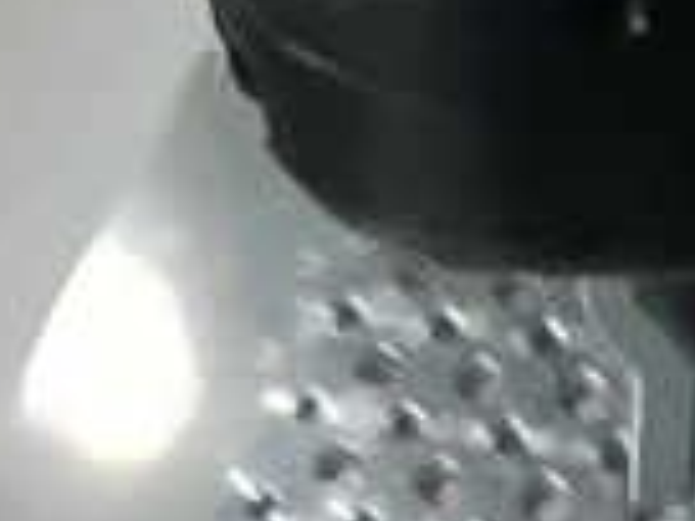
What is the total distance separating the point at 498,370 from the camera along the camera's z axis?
0.269 m

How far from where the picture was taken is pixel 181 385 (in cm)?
29.5

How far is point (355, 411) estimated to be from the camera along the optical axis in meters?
0.276

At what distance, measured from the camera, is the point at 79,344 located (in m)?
0.311

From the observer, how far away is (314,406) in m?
0.281

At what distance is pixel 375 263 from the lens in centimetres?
29.3

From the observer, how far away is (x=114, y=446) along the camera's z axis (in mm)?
293

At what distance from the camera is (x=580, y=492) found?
249 mm

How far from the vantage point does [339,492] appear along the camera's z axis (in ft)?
0.878
